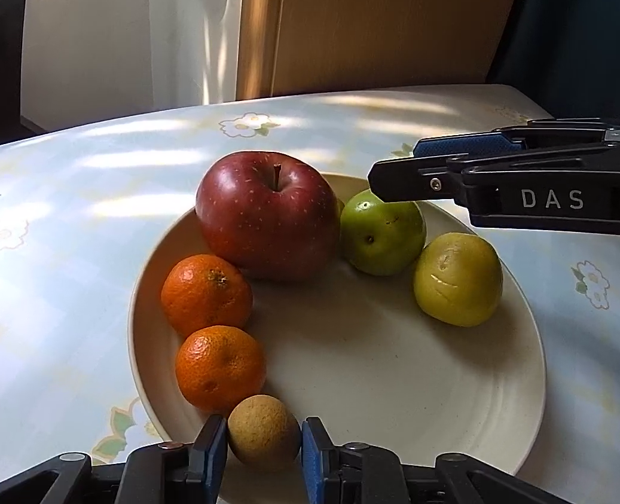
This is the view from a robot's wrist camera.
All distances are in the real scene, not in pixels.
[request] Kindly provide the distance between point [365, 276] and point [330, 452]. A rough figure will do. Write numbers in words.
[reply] fourteen centimetres
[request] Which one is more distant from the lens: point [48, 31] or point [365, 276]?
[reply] point [48, 31]
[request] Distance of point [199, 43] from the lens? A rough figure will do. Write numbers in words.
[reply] fifty-eight centimetres
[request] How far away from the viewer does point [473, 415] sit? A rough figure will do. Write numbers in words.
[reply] nineteen centimetres
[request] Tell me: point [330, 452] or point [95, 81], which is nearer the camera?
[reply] point [330, 452]
